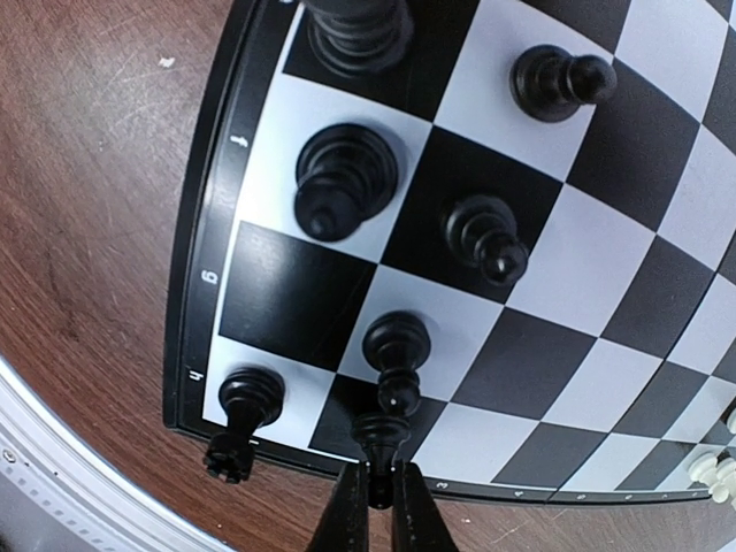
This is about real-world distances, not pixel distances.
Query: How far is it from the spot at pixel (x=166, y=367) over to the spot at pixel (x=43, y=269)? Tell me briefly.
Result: Looks like 2.5 inches.
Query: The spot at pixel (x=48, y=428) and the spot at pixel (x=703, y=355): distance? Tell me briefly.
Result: About 10.9 inches.
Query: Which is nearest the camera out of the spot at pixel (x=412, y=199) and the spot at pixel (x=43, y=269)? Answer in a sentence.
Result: That's the spot at pixel (x=412, y=199).
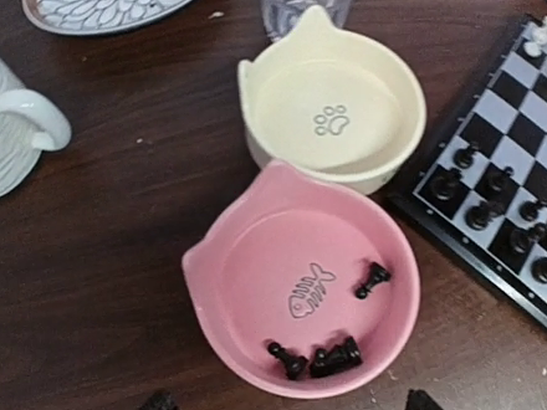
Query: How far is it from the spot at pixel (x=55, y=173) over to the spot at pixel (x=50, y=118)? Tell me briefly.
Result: Looks like 2.3 inches.
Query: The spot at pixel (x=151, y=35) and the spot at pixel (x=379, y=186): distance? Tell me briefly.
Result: About 9.4 inches.
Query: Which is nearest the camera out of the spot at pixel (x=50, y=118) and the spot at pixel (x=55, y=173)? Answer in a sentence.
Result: That's the spot at pixel (x=50, y=118).
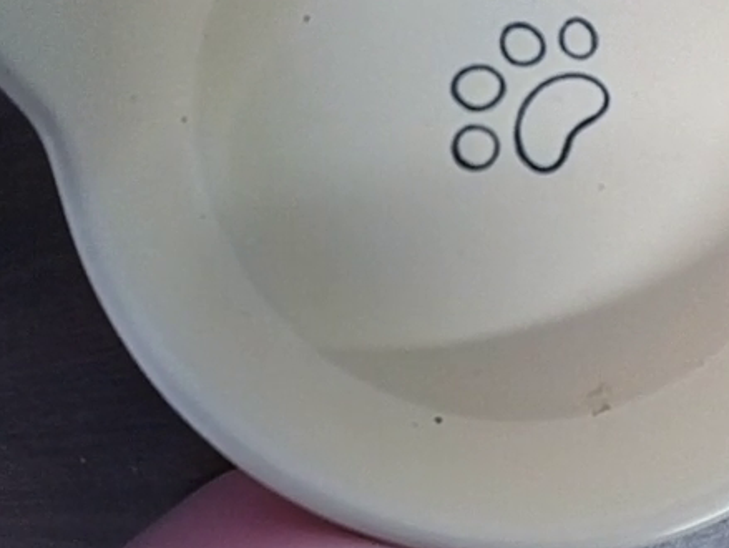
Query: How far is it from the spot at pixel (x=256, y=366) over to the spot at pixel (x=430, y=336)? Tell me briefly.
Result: Looks like 1.1 inches.
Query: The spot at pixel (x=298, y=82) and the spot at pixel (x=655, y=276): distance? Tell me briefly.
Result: About 2.6 inches.
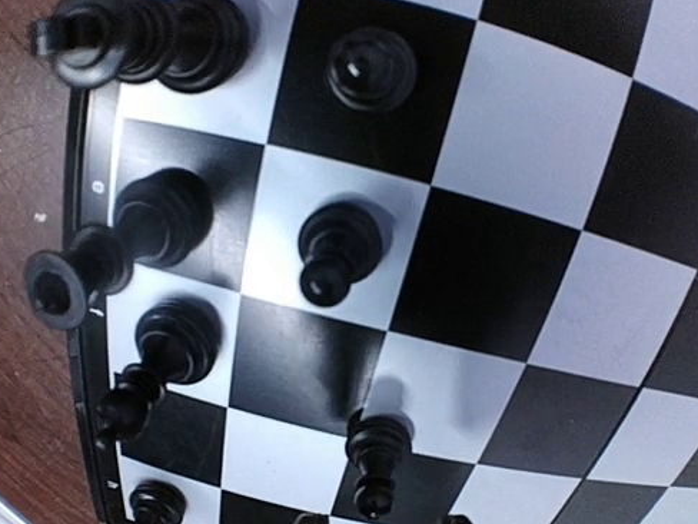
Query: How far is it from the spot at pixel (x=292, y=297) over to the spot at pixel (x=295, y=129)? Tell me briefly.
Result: Looks like 1.3 inches.
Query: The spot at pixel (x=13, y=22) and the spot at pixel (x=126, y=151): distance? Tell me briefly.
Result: About 2.4 inches.
